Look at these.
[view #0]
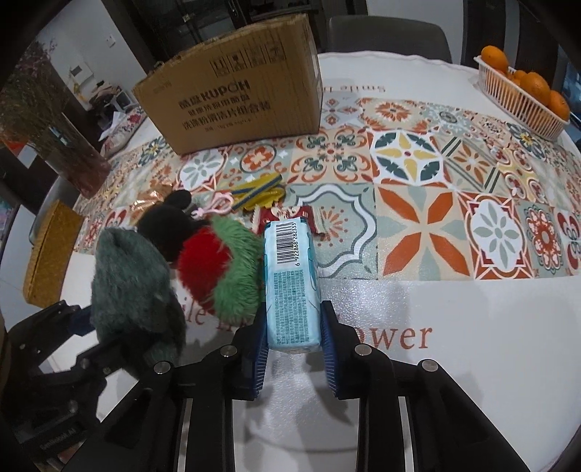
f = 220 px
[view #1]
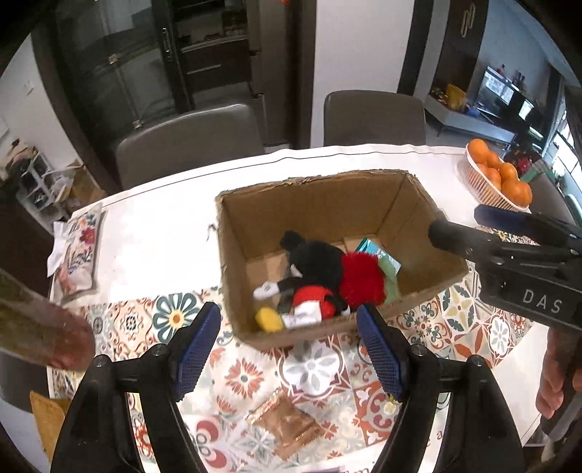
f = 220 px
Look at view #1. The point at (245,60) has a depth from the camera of 2027 mm.
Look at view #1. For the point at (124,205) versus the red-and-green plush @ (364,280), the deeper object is the point at (124,205).
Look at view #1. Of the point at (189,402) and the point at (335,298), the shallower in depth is the point at (335,298).
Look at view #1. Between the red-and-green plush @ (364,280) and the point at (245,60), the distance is 3028 mm.
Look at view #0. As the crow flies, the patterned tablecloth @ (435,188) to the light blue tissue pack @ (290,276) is 187 mm.
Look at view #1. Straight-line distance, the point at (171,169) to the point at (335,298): 490 mm.
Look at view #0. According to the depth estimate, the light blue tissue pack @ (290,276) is 111 mm from the camera.
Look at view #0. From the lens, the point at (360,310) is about 167 mm away.
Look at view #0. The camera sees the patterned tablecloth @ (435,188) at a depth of 193 mm.
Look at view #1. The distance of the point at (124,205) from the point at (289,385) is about 518 mm.
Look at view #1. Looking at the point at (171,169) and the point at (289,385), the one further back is the point at (171,169).
